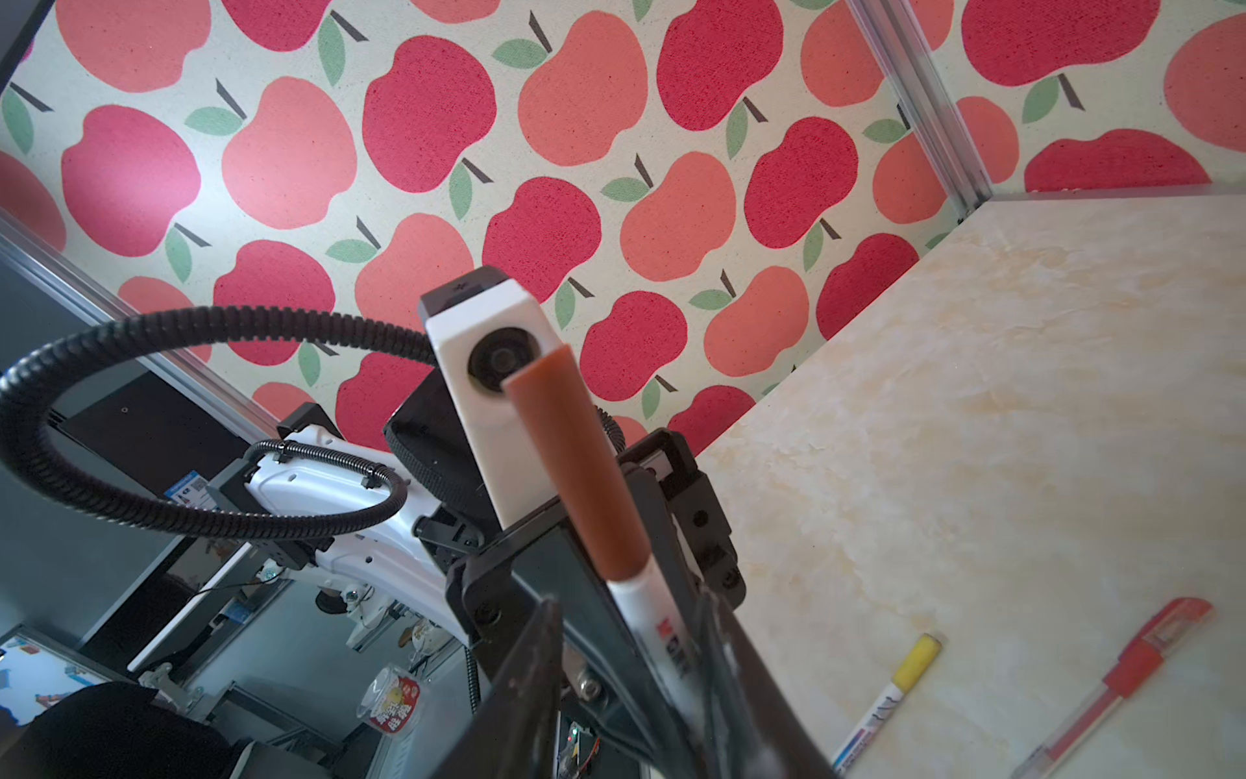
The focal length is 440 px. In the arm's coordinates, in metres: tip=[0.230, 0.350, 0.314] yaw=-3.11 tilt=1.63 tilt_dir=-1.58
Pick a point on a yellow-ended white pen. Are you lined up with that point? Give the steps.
Yellow-ended white pen: at (928, 647)
Going straight down, the gripper lands at: (643, 637)
Gap right in the picture ≈ 0.035 m
Gap up in the picture ≈ 0.150 m (measured in the arm's xy plane; from this camera angle, the point appears below the landing spot)
Picture right, in the arm's axes = (cos(yaw), sin(yaw)) = (cos(-3.11), sin(-3.11)) = (-1.000, -0.032)
Picture up, in the arm's axes = (-sin(yaw), cos(yaw)) = (0.032, -1.000)
Move = gap right × picture right + gap up × picture up = 0.035 × (-1.000, -0.032) + 0.150 × (0.032, -1.000) = (-0.030, -0.151) m
Goal = tip + move = (0.230, 0.350) + (-0.030, -0.151) = (0.200, 0.199) m
Distance to move = √((-0.030)² + (-0.151)²) = 0.154 m
Lined up (within 0.02 m)? 0.154 ≥ 0.02, so no
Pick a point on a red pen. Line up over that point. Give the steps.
Red pen: at (1136, 672)
Going straight down, the gripper lands at: (643, 637)
Gap right in the picture ≈ 0.119 m
Gap up in the picture ≈ 0.098 m (measured in the arm's xy plane; from this camera angle, the point appears below the landing spot)
Picture right, in the arm's axes = (cos(yaw), sin(yaw)) = (cos(-3.11), sin(-3.11)) = (-1.000, -0.032)
Picture up, in the arm's axes = (-sin(yaw), cos(yaw)) = (0.032, -1.000)
Move = gap right × picture right + gap up × picture up = 0.119 × (-1.000, -0.032) + 0.098 × (0.032, -1.000) = (-0.116, -0.102) m
Goal = tip + move = (0.230, 0.350) + (-0.116, -0.102) = (0.114, 0.248) m
Distance to move = √((-0.116)² + (-0.102)²) = 0.154 m
Lined up before the move (within 0.02 m)? 0.154 ≥ 0.02, so no
